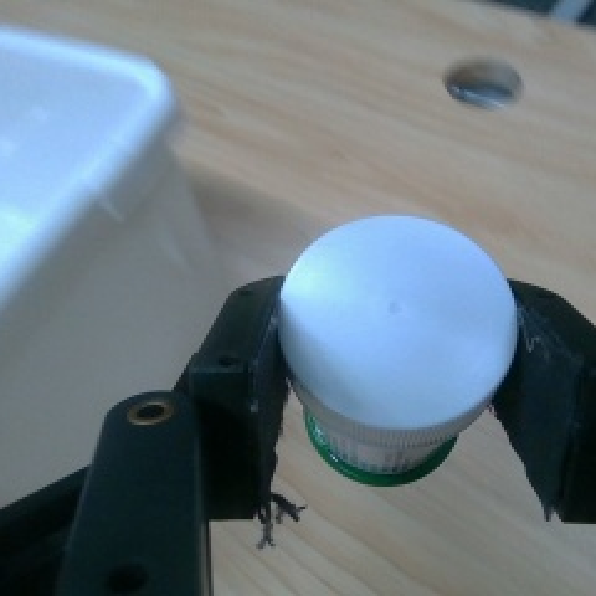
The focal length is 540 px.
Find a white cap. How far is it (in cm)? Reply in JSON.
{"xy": [396, 324], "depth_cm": 8.9}
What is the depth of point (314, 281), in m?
0.09
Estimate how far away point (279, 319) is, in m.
0.09
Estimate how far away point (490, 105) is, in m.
0.34
